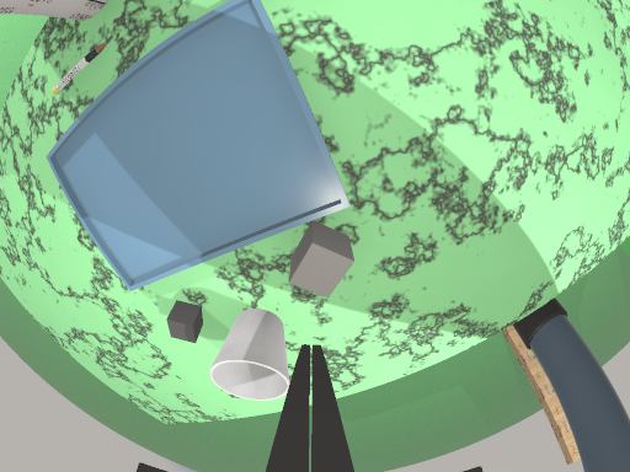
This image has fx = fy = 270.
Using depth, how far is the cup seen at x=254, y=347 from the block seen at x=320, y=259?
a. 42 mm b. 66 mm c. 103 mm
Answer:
c. 103 mm
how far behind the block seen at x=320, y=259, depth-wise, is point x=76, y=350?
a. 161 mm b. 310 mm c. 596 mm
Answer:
a. 161 mm
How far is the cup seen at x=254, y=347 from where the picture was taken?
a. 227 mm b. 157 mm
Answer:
a. 227 mm
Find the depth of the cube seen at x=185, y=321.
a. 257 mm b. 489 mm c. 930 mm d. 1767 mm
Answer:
a. 257 mm
